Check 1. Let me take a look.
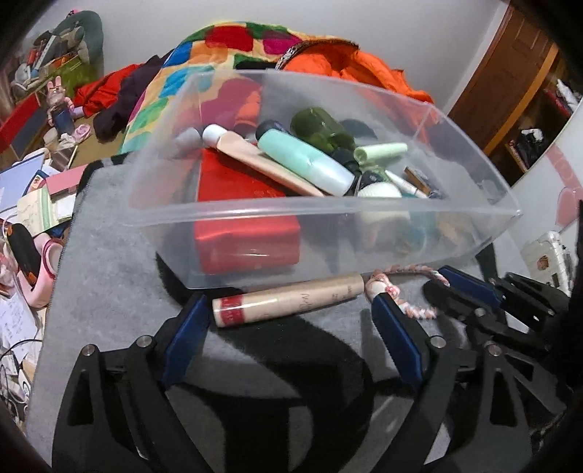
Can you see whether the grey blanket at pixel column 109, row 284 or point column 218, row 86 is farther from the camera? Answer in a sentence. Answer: Depth comparison of the grey blanket at pixel column 109, row 284 and point column 218, row 86: the farther is point column 218, row 86.
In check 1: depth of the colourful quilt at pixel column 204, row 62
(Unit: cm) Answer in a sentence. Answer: The scene depth at the colourful quilt at pixel column 204, row 62 is 42.4 centimeters.
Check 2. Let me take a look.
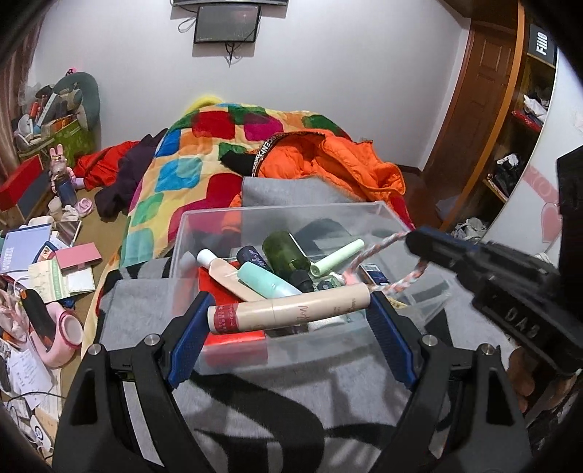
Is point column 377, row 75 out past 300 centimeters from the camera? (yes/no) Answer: No.
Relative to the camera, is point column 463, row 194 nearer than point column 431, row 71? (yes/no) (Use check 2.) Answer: Yes.
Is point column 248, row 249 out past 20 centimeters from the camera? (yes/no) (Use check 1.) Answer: No.
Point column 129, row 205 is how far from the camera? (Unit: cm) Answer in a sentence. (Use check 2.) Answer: The distance from the camera to point column 129, row 205 is 61.5 centimeters.
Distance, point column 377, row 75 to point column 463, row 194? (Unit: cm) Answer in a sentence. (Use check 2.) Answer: From point column 377, row 75 to point column 463, row 194 it is 115.4 centimeters.
